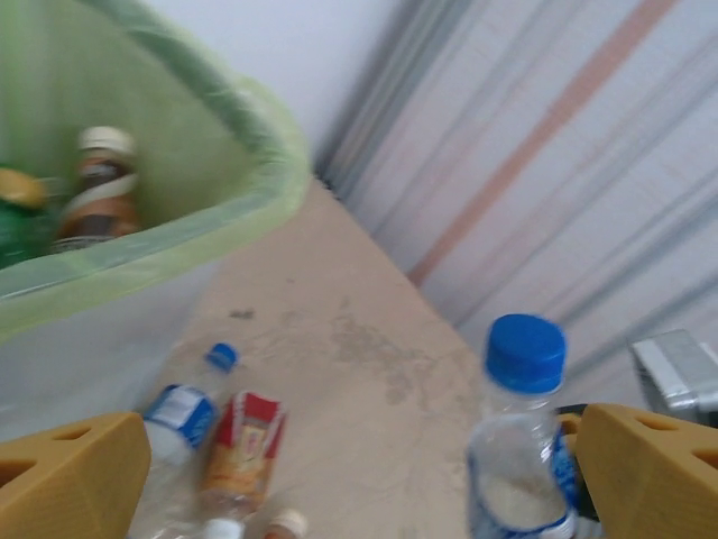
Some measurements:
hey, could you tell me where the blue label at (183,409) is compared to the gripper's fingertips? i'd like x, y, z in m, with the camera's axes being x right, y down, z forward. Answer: (-0.148, 0.088, 0.281)
